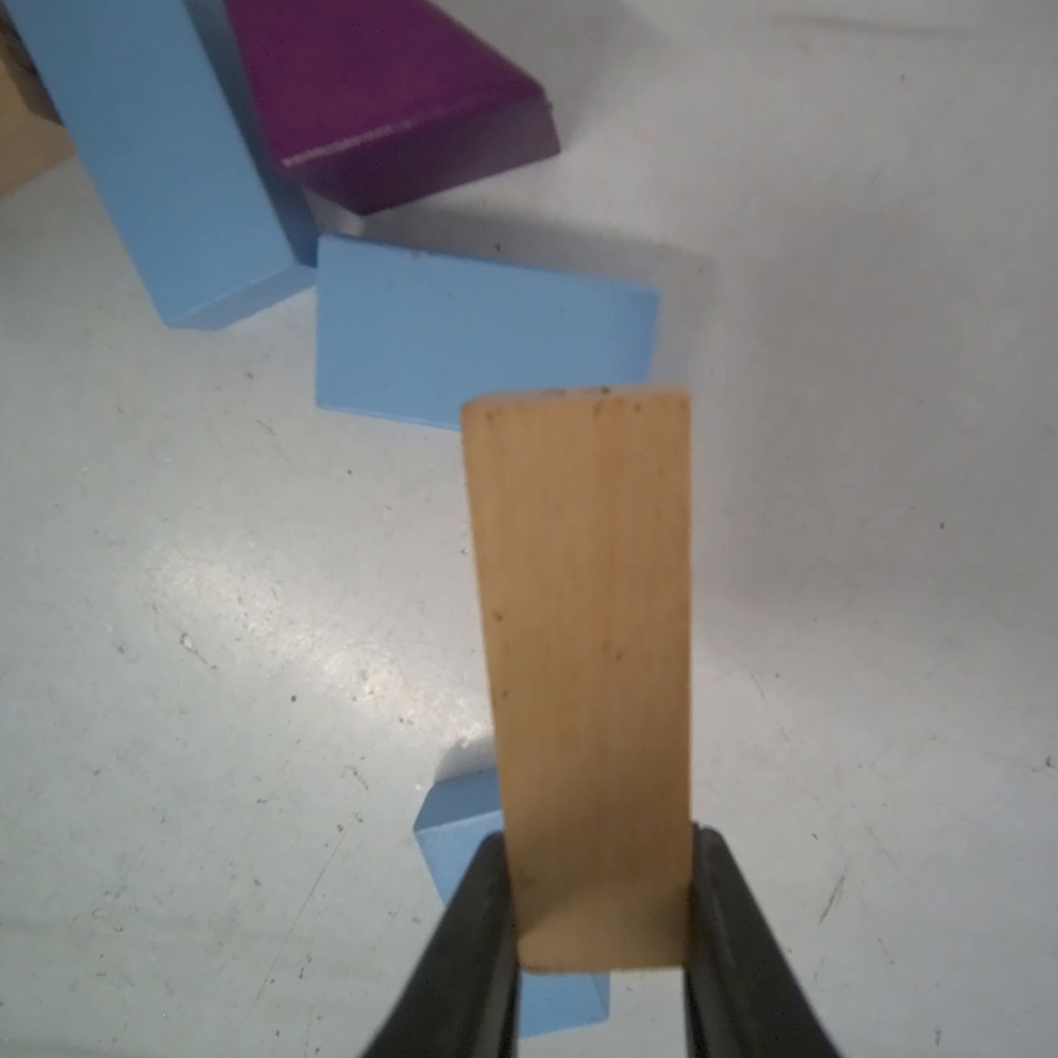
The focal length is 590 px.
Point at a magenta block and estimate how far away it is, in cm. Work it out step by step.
Position in the image: (397, 112)
Endpoints: (260, 117), (495, 52)
Apparent size = √((495 − 260)² + (117 − 52)²) = 244 px
Real size ≈ 3.7 cm
Distance = focal length × real size / apparent size = 590 × 3.7 / 244 = 8.9 cm
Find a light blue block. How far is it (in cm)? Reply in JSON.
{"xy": [214, 222], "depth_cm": 10.3}
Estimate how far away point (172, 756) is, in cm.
14.4
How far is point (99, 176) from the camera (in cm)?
10.2
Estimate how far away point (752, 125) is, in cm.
10.9
